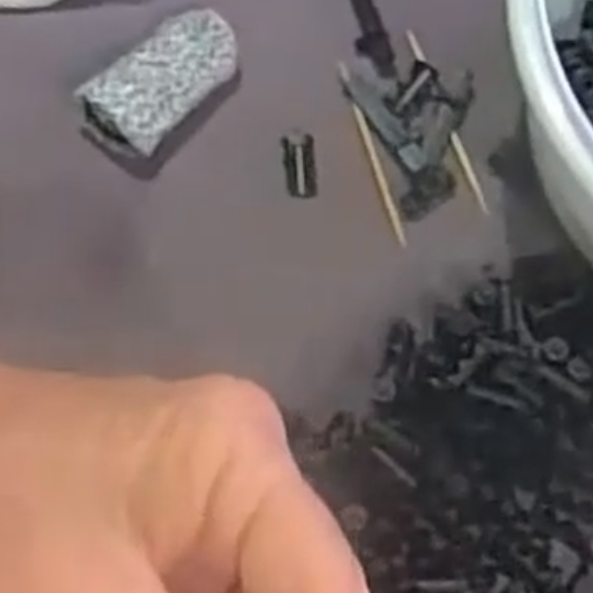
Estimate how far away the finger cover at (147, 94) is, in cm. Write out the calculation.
Edges: (97, 140), (224, 18)
Physical size ≈ 4.9 cm
Size in pixels = √((224 − 97)² + (140 − 18)²) = 176 px
Focal length ≈ 1160 px
Depth = focal length × physical size ÷ size in pixels = 1160 × 4.9 ÷ 176 = 32.3 cm
